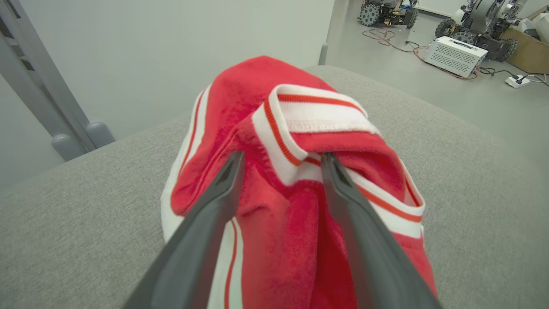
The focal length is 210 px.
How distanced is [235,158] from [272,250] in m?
0.044

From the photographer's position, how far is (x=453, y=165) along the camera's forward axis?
279 mm

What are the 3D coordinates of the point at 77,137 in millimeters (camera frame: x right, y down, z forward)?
(-463, -23, 476)

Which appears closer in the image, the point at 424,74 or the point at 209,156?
the point at 209,156

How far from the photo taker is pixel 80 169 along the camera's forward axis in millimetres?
233

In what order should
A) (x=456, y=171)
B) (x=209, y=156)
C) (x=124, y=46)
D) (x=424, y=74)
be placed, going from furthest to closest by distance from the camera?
(x=424, y=74) → (x=124, y=46) → (x=456, y=171) → (x=209, y=156)

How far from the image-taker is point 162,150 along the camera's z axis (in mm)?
256

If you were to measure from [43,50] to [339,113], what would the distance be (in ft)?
1.803

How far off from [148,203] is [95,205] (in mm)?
50

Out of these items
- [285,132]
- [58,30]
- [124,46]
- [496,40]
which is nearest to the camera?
[285,132]

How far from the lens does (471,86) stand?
144.7 cm

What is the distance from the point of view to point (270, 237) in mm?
94

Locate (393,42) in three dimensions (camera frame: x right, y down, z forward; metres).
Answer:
(1.178, -1.036, 2.026)

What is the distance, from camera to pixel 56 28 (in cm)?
35.5

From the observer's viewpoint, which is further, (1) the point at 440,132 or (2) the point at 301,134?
(1) the point at 440,132

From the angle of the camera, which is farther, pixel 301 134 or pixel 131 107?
pixel 131 107

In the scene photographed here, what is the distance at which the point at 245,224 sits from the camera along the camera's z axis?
10.5cm

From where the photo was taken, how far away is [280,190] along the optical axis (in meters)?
0.104

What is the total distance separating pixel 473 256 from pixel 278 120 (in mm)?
246

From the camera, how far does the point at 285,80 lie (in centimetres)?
11.1

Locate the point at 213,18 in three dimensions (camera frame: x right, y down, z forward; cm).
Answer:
(-16.0, -34.3, 54.8)

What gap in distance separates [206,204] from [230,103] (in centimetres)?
5.5

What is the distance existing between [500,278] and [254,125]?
275 millimetres
